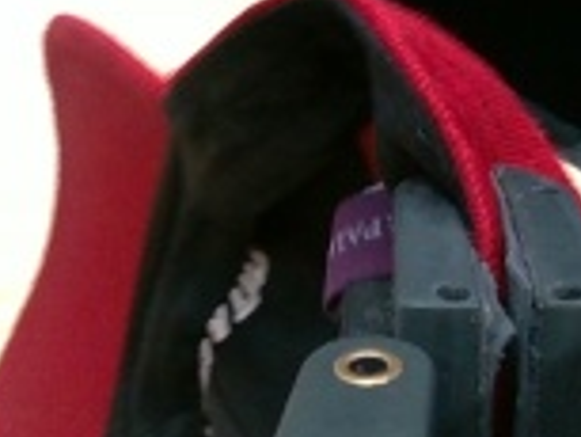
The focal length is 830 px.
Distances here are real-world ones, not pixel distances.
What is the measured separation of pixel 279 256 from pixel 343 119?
0.03m

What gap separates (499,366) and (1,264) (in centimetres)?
30.3

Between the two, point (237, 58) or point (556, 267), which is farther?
point (237, 58)

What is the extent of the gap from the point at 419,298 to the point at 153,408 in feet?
0.37

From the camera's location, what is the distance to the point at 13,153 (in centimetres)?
40.2

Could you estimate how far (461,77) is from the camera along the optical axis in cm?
11.4

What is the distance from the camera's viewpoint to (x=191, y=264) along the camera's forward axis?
0.17 meters

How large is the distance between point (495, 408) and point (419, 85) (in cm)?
4.0

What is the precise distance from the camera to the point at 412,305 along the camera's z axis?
76mm

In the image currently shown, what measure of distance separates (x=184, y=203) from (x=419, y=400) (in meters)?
0.11

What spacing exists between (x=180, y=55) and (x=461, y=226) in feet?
1.32

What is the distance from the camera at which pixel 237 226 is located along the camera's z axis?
6.62 inches

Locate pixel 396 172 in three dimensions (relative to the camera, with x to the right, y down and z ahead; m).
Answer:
(0.014, -0.006, 0.110)

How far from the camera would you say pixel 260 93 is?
151 millimetres

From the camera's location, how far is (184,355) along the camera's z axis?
176 mm

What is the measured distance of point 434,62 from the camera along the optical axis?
109mm

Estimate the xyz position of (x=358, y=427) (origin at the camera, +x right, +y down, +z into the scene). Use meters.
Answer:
(0.005, 0.016, 0.063)

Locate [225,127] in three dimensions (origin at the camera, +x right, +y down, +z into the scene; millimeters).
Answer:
(-12, -17, 157)

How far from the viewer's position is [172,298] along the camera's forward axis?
174mm
